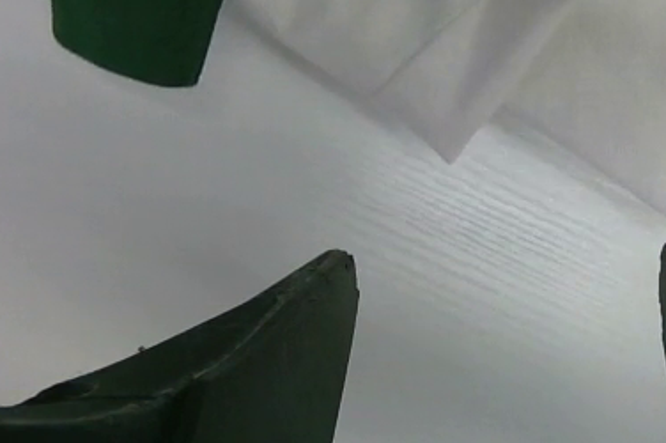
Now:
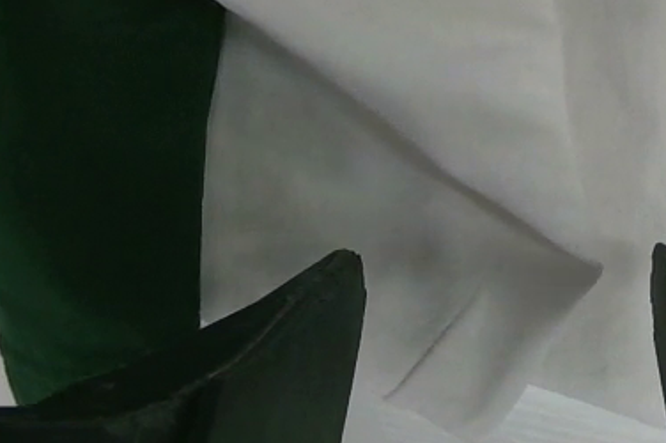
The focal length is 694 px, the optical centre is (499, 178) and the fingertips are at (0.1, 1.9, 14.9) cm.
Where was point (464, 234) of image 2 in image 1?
out of view
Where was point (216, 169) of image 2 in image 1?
out of view
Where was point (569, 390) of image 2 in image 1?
[540, 118]
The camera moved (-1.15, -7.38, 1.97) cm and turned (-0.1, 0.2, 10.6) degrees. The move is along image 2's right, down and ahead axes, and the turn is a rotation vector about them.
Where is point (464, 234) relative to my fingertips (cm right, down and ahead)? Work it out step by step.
Match in image 1: out of view, so can't triangulate
Estimated depth ≈ 17.1 cm
Right of the camera = (x − centre x) × depth / focal length = (464 − 499) × 17.1 / 694 = -0.9 cm
Down from the camera = (y − centre y) × depth / focal length = (234 − 178) × 17.1 / 694 = 1.4 cm
From the fingertips = (right, down, depth) − fingertips = (-0.9, 1.4, 17.1) − (0.1, 1.9, 14.9) = (-1.0, -0.5, 2.2) cm
Between the fingers? no
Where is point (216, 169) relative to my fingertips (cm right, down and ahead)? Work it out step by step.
Match in image 1: out of view, so can't triangulate
Estimated depth ≈ 16.7 cm
Right of the camera = (x − centre x) × depth / focal length = (216 − 499) × 16.7 / 694 = -6.8 cm
Down from the camera = (y − centre y) × depth / focal length = (169 − 178) × 16.7 / 694 = -0.2 cm
From the fingertips = (right, down, depth) − fingertips = (-6.8, -0.2, 16.7) − (0.1, 1.9, 14.9) = (-6.9, -2.1, 1.8) cm
Between the fingers? no
